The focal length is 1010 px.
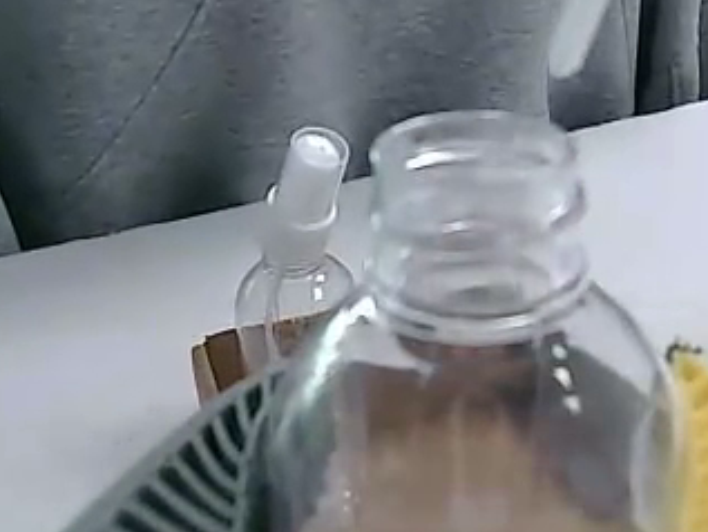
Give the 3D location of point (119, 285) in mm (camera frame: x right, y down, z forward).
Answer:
(-122, 9, 547)

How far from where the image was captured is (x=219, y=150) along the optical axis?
60.0 centimetres

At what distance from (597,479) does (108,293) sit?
0.465 metres

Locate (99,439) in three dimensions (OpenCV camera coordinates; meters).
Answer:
(-0.108, 0.073, 0.453)

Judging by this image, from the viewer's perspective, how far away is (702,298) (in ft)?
1.583

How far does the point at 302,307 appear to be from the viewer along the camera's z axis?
0.355 meters

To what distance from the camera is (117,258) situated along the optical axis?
566mm

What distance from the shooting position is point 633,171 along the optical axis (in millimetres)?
584

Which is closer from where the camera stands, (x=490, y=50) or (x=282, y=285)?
(x=282, y=285)

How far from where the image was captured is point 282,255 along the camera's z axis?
34.2 cm

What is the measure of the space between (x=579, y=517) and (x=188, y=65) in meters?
0.490

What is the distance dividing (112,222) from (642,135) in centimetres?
32.9

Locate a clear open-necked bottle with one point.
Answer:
[476,526]

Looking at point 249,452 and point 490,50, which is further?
point 490,50

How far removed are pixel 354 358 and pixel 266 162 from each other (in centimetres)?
51.2

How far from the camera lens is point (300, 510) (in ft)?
0.348

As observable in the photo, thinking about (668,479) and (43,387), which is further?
(43,387)

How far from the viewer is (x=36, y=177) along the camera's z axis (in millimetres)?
589
